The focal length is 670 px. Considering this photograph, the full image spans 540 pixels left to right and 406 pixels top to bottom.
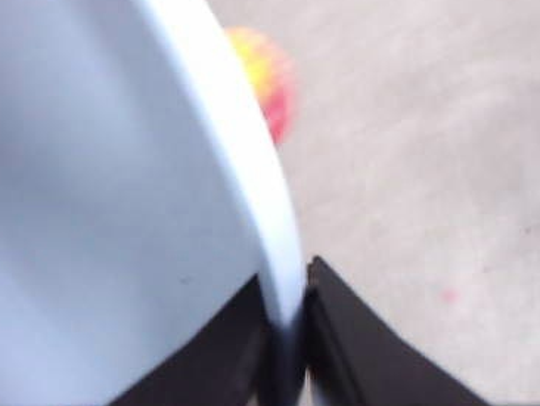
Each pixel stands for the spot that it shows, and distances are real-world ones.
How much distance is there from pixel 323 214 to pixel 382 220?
40mm

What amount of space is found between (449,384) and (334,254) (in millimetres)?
312

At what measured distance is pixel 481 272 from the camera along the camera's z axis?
427 millimetres

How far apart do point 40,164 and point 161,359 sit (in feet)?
0.189

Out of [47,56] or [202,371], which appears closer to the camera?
[202,371]

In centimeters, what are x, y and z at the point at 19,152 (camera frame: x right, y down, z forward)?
(-6.4, -1.3, 17.4)

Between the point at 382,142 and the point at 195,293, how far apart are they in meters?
0.297

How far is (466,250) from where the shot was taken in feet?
1.411

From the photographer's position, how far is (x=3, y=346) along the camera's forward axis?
0.212 m

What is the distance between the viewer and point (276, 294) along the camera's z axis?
4.29 inches

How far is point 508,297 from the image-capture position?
0.428 metres

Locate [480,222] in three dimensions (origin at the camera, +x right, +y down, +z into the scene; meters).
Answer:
(0.139, 0.013, 0.442)

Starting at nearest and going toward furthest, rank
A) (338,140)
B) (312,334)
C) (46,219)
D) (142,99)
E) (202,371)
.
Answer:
(202,371)
(312,334)
(142,99)
(46,219)
(338,140)

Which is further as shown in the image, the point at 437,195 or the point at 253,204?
the point at 437,195

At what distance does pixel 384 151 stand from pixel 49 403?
280 millimetres

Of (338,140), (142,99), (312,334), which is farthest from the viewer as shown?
(338,140)

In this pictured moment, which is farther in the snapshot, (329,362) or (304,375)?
(304,375)

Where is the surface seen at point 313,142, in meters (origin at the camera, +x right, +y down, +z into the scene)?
(0.027, -0.038, 0.414)

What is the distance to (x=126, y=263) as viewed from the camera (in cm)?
16.9

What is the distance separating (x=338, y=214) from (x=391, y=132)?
0.073m

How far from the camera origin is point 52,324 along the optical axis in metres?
0.200

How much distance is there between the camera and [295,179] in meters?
0.400

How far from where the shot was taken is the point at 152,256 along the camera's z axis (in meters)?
0.162
